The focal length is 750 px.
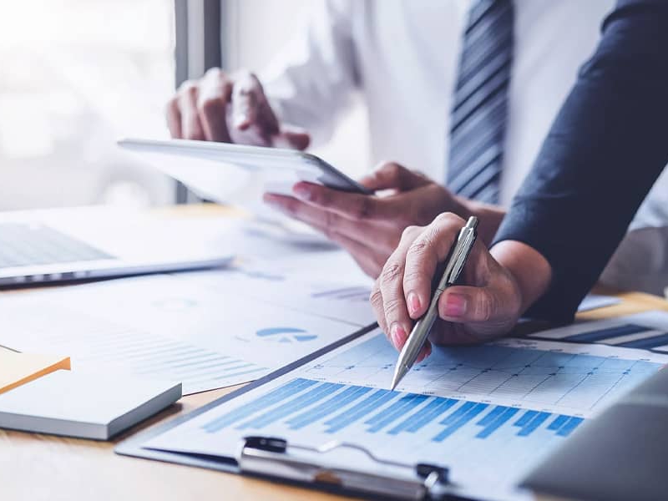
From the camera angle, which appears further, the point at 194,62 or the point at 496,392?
the point at 194,62

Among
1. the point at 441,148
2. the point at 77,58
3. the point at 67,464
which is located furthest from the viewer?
the point at 77,58

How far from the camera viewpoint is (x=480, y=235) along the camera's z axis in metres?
0.83

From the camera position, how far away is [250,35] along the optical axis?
203 centimetres

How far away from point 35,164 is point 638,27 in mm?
1860

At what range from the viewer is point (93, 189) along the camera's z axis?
233 centimetres

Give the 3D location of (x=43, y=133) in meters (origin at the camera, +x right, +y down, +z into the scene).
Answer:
(-0.83, -0.33, 2.13)

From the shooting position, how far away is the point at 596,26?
3.85 feet

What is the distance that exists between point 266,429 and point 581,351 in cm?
28

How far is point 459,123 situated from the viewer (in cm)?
112

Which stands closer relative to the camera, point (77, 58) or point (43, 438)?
point (43, 438)

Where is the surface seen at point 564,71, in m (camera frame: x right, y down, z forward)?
(0.37, -0.29, 1.20)

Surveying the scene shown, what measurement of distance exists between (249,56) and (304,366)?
1644mm

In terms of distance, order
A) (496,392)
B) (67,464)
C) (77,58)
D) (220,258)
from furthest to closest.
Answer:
1. (77,58)
2. (220,258)
3. (496,392)
4. (67,464)

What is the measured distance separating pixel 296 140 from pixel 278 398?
2.02 feet

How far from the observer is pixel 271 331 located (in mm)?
622

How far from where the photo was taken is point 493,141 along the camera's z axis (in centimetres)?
115

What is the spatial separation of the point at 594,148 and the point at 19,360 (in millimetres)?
529

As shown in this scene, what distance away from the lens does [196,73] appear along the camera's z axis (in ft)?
6.48

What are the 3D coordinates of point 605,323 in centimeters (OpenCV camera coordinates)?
(25, 7, 68)

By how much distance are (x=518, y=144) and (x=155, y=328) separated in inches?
30.3

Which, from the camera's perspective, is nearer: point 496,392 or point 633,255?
point 496,392

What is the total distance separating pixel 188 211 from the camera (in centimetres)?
132
